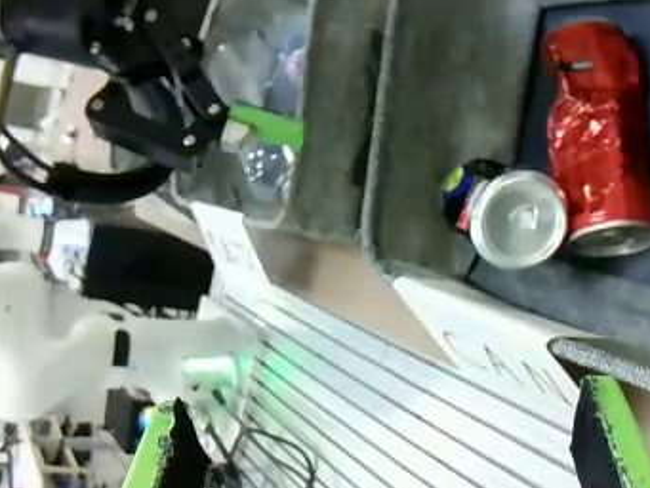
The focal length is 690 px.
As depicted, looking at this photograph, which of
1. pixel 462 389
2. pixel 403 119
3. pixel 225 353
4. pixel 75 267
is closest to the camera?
pixel 403 119

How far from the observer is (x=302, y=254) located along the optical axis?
67.2cm

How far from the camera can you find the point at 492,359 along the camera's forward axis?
0.38 metres

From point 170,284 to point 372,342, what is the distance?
143.6 centimetres

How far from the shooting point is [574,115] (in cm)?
35.4

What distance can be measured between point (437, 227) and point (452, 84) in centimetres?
9.8

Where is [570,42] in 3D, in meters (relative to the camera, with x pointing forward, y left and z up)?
(0.358, -0.136, 0.112)

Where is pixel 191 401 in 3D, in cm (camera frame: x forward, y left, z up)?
(105.2, 21.0, -24.5)

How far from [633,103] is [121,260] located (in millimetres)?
1866

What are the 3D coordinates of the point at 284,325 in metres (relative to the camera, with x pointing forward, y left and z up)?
(0.989, 0.058, -0.116)

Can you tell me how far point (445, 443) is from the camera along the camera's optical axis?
2.204ft

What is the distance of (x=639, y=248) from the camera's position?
1.154ft

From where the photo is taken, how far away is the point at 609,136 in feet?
1.12

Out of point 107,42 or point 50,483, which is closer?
point 107,42

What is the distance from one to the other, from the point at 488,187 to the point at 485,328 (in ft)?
0.24

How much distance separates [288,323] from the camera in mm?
983

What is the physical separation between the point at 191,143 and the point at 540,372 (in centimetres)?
20.9

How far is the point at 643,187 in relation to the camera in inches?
13.24

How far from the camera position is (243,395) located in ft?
3.44

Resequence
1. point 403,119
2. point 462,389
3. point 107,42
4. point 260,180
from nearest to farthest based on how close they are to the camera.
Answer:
point 107,42
point 403,119
point 462,389
point 260,180

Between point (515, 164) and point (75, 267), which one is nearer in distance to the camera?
point (515, 164)

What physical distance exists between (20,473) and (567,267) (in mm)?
2413

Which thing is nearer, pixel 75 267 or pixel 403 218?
pixel 403 218
